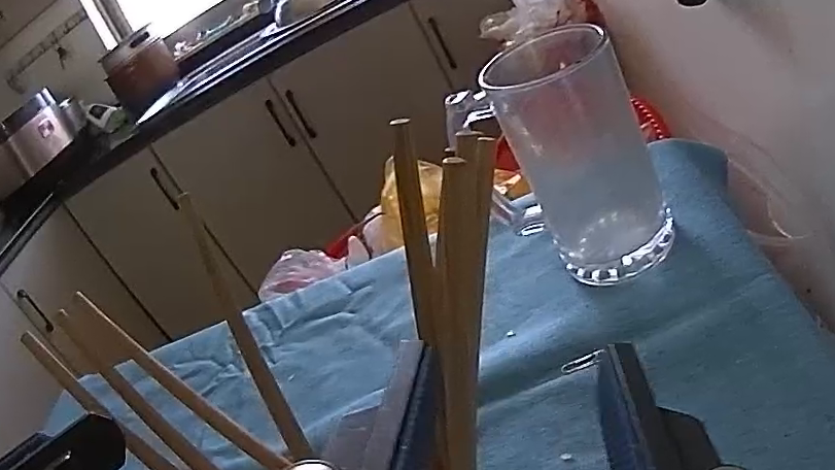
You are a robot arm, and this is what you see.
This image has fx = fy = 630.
**Question:** Does hugging the left side of the frame give more or less clearance from the cup than hugging the right side?
**Answer:** more

**Question:** Suppose the image is mirrored across its horizontal midline. Is the cup then right or left of centre?
**Answer:** right

